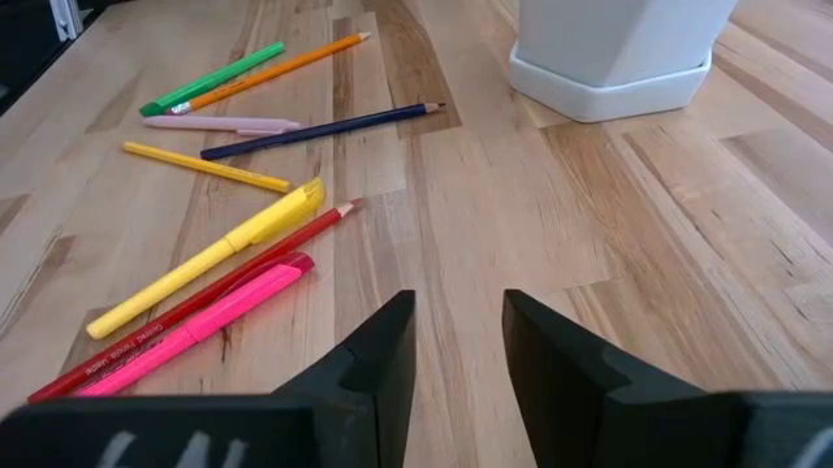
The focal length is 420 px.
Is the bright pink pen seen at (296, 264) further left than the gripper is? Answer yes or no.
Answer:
Yes
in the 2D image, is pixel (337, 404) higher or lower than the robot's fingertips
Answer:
Lower
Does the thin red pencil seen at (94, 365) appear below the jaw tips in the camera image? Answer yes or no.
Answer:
Yes
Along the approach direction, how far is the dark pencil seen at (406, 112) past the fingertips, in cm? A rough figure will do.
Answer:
Approx. 21 cm
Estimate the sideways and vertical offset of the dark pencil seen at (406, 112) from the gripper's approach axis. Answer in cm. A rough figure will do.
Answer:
Left by 2 cm and up by 3 cm
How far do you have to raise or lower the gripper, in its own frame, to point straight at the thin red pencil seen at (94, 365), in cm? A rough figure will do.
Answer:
Down by 7 cm
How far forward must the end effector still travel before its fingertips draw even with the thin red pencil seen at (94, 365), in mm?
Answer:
Approx. 60 mm
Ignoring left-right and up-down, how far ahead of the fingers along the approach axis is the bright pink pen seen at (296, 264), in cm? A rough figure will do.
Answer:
Approx. 9 cm
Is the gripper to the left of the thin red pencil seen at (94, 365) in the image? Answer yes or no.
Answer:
No
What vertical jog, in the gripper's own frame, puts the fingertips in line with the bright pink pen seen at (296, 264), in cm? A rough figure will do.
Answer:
Down by 3 cm
